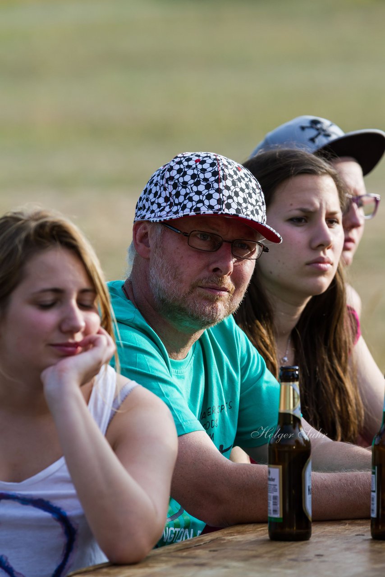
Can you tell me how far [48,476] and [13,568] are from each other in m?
0.24

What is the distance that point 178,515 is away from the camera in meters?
5.68

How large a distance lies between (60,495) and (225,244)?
68.7 inches

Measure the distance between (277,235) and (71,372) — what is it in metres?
1.99

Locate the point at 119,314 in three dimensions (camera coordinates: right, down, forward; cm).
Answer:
(-25, 9, 566)

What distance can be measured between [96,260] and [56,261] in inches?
6.4

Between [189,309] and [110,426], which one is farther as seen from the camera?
[189,309]

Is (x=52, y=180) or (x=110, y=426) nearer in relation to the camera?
(x=110, y=426)

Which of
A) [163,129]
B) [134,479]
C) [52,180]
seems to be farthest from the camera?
[163,129]

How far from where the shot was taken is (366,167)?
9.87 meters

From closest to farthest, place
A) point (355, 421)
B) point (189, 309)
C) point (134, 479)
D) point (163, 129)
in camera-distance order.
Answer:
point (134, 479), point (189, 309), point (355, 421), point (163, 129)

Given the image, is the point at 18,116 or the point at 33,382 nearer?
the point at 33,382

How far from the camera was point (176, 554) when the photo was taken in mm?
4160

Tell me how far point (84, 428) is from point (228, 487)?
48.4 inches

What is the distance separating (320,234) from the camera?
24.0 ft

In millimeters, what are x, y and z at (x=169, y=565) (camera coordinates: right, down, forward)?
(-56, 664, 3926)

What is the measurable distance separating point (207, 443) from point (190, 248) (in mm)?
786

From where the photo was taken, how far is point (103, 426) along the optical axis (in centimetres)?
428

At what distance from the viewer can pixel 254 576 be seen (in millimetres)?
3729

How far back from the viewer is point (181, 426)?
512 centimetres

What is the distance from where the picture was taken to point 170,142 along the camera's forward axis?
6825 cm

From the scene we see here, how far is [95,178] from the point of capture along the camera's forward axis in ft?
188

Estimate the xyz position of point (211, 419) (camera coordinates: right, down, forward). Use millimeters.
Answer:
(71, 490, 6113)
